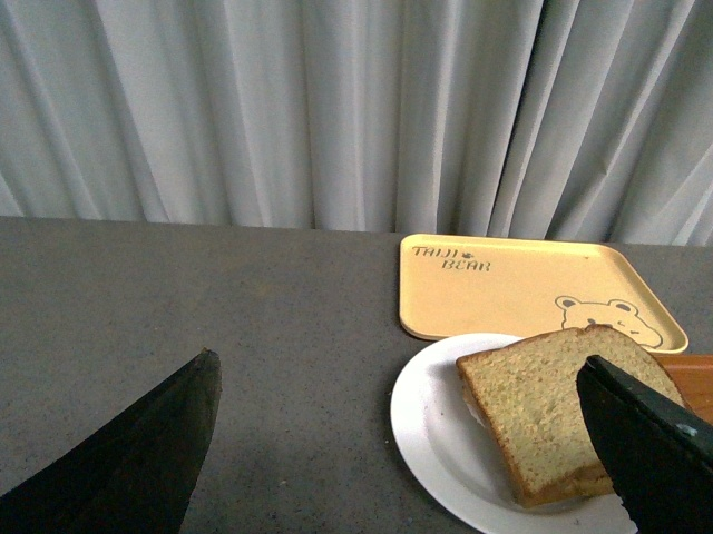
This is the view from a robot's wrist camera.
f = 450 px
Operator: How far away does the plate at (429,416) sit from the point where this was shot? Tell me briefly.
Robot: 37.2 cm or so.
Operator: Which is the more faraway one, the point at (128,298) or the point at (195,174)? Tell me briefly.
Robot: the point at (195,174)
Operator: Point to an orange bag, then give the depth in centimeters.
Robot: I'd need a view that shows the orange bag, and this one doesn't.
